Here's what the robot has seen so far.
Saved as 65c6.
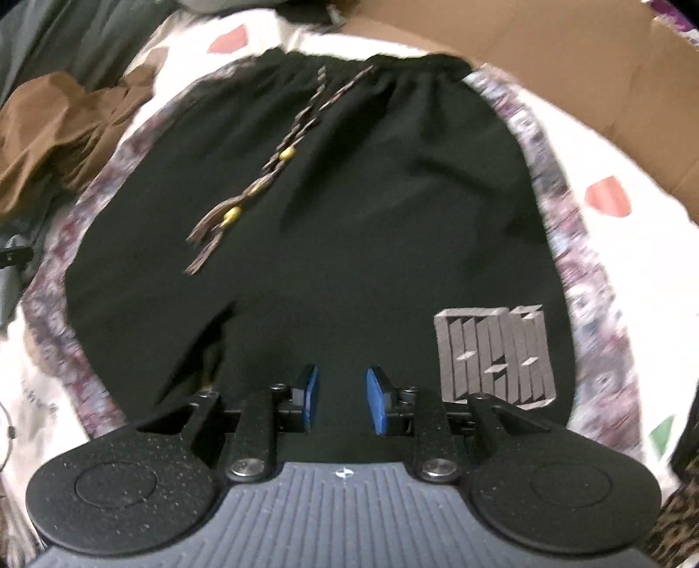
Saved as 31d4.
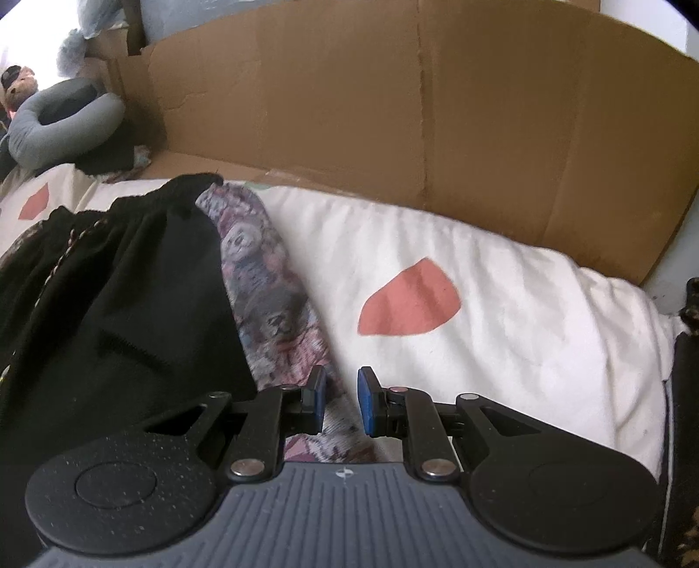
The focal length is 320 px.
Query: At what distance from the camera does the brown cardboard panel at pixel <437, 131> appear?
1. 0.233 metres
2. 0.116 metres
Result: 1
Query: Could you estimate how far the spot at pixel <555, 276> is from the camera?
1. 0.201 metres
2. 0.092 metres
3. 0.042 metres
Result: 1
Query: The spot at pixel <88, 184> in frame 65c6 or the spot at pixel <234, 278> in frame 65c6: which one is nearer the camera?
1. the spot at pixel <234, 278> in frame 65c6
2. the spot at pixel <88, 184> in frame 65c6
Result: 1
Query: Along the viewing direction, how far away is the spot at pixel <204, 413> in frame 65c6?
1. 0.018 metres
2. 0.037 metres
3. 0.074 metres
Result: 3
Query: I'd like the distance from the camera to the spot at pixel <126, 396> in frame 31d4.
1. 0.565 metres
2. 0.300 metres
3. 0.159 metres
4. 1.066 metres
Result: 3
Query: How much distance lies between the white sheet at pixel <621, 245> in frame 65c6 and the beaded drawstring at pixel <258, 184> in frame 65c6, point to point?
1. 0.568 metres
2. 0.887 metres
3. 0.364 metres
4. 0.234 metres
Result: 3
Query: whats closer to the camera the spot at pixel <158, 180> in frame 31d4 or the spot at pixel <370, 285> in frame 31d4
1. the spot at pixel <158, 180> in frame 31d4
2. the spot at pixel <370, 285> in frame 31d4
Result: 2
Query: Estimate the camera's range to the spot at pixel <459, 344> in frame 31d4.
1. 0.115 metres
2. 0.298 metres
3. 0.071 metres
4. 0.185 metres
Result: 4
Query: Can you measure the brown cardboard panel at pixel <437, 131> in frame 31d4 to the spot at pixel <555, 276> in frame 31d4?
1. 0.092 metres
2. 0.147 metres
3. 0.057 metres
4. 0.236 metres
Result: 2
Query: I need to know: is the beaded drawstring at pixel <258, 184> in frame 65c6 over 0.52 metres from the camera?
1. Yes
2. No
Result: 2
